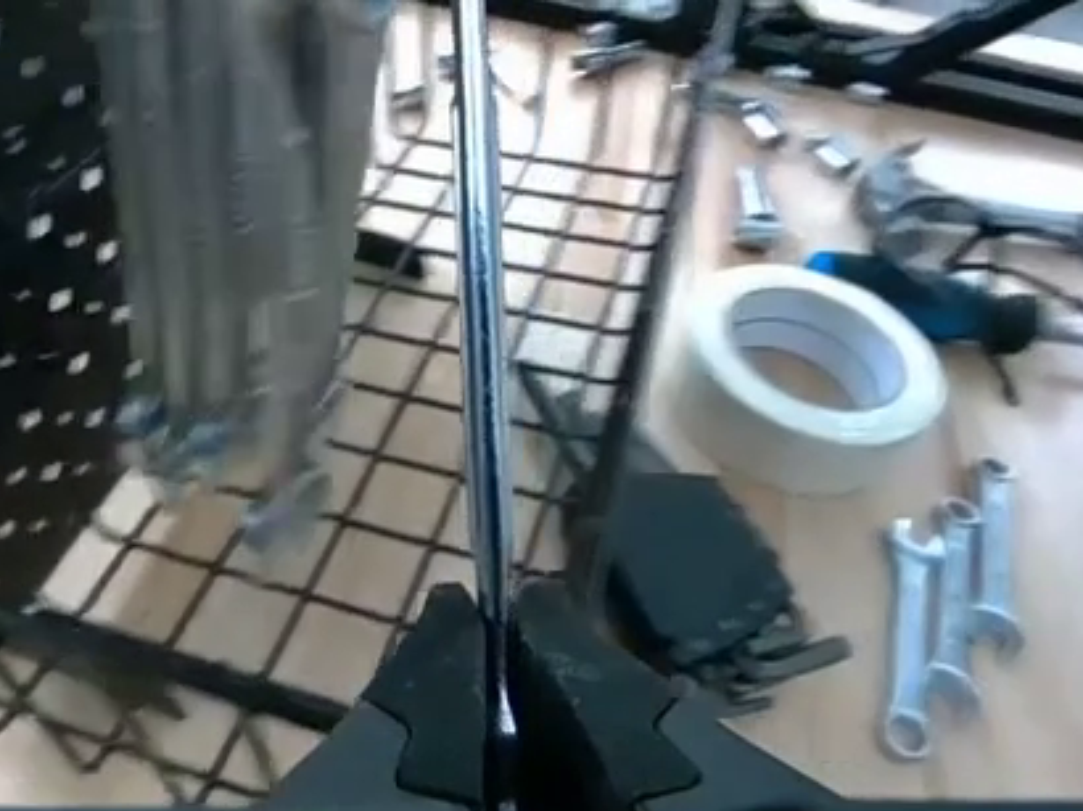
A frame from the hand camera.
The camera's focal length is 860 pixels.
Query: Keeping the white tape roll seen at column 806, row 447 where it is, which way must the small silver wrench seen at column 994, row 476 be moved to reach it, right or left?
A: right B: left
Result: B
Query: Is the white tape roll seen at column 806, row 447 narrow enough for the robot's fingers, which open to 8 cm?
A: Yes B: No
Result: B
